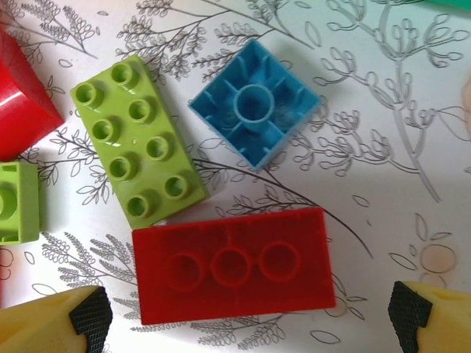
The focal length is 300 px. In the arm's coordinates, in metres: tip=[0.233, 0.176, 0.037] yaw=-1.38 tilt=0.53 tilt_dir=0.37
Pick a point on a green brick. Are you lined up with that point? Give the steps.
Green brick: pixel (156, 182)
Where the gripper would land: (251, 293)
Offset right in the image ≈ -0.036 m
Offset up in the image ≈ 0.039 m
Image right, in the arm's axes = (cos(yaw), sin(yaw)) = (cos(-1.38), sin(-1.38)) = (0.190, -0.982)
Image up, in the arm's axes = (-sin(yaw), cos(yaw)) = (0.982, 0.190)
Move = offset right * image right + offset up * image up = -0.036 * (0.190, -0.982) + 0.039 * (0.982, 0.190) = (0.031, 0.043) m
New position = tip + move = (0.233, 0.176) + (0.031, 0.043) = (0.264, 0.219) m
Length of the move = sqrt(0.031^2 + 0.043^2) = 0.053 m
Lined up (within 0.02 m)? 0.053 >= 0.02, so no
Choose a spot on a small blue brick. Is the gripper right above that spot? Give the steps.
Small blue brick: pixel (255, 103)
Where the gripper would land: (251, 293)
Offset right in the image ≈ 0.002 m
Offset up in the image ≈ 0.065 m
Image right, in the arm's axes = (cos(yaw), sin(yaw)) = (cos(-1.38), sin(-1.38)) = (0.190, -0.982)
Image up, in the arm's axes = (-sin(yaw), cos(yaw)) = (0.982, 0.190)
Move = offset right * image right + offset up * image up = 0.002 * (0.190, -0.982) + 0.065 * (0.982, 0.190) = (0.064, 0.010) m
New position = tip + move = (0.233, 0.176) + (0.064, 0.010) = (0.297, 0.186) m
Length of the move = sqrt(0.064^2 + 0.010^2) = 0.065 m
Lined up (within 0.02 m)? 0.065 >= 0.02, so no
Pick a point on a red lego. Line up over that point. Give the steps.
Red lego: pixel (262, 263)
Where the gripper would land: (251, 293)
Offset right in the image ≈ 0.004 m
Offset up in the image ≈ 0.010 m
Image right, in the arm's axes = (cos(yaw), sin(yaw)) = (cos(-1.38), sin(-1.38)) = (0.190, -0.982)
Image up, in the arm's axes = (-sin(yaw), cos(yaw)) = (0.982, 0.190)
Move = offset right * image right + offset up * image up = 0.004 * (0.190, -0.982) + 0.010 * (0.982, 0.190) = (0.011, -0.002) m
New position = tip + move = (0.233, 0.176) + (0.011, -0.002) = (0.244, 0.174) m
Length of the move = sqrt(0.011^2 + (-0.002)^2) = 0.011 m
Already lined up (within 0.02 m)? 0.011 < 0.02, so yes
